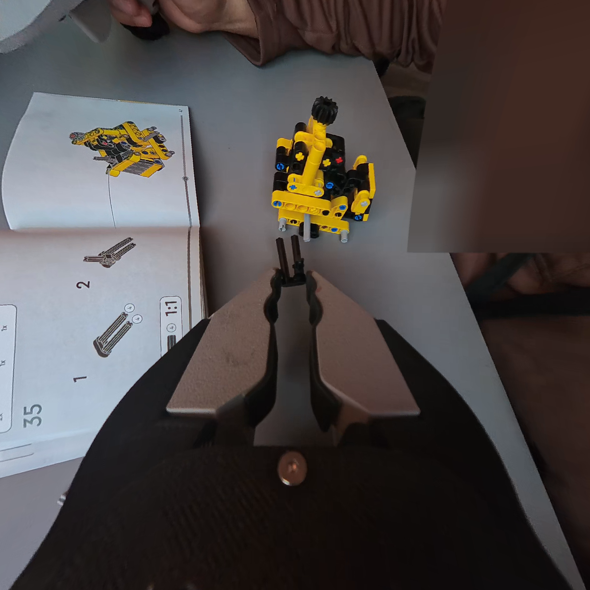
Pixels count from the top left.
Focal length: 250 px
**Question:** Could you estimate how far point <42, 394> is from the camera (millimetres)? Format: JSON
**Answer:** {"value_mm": 110}

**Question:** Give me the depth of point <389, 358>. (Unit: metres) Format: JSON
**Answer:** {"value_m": 0.079}

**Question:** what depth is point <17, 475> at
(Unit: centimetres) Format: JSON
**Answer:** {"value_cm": 10.8}

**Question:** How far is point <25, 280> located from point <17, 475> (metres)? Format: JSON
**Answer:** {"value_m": 0.086}

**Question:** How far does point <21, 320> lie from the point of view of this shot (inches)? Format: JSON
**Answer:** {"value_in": 4.4}

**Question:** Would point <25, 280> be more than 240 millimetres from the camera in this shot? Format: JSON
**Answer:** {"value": false}

